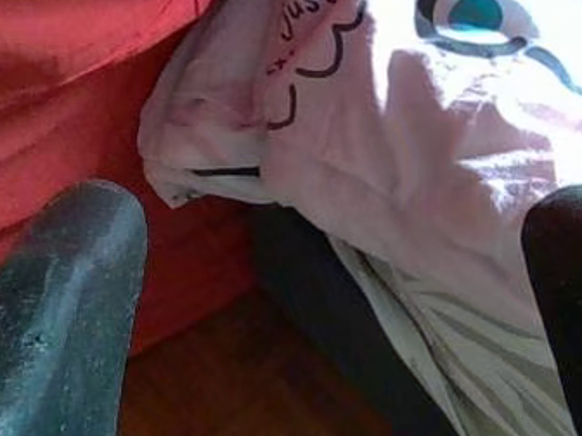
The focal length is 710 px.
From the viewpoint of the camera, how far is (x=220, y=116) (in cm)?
45.9

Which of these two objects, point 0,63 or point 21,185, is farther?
point 21,185

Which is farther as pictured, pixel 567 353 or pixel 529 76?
pixel 529 76

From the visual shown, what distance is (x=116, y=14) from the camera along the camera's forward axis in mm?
337

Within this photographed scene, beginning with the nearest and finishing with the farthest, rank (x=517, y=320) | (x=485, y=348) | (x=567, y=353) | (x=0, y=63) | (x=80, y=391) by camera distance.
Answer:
(x=80, y=391) < (x=567, y=353) < (x=0, y=63) < (x=517, y=320) < (x=485, y=348)

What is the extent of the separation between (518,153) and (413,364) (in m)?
0.22

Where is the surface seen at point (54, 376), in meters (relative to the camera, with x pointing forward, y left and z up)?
(0.064, 0.022, -0.014)

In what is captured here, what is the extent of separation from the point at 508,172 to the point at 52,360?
0.28m

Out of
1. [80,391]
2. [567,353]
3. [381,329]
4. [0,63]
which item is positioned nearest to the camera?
[80,391]

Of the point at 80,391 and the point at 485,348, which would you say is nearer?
the point at 80,391

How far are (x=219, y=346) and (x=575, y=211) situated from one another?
68.3 cm

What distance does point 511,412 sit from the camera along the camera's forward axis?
42.8 cm

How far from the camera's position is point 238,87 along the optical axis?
0.45 meters

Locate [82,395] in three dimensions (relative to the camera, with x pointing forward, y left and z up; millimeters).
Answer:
(71, 21, -18)

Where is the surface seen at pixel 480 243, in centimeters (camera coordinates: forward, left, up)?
(32.7, -8.8, -1.2)

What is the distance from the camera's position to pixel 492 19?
349 millimetres

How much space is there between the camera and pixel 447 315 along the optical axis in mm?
421

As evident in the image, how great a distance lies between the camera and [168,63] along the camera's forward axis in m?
0.48

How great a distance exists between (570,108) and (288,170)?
0.533 feet

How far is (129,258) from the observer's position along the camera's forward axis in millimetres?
91

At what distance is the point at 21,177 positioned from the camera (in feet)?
1.46

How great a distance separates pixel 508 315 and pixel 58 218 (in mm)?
297

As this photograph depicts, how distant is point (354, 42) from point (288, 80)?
0.05 metres
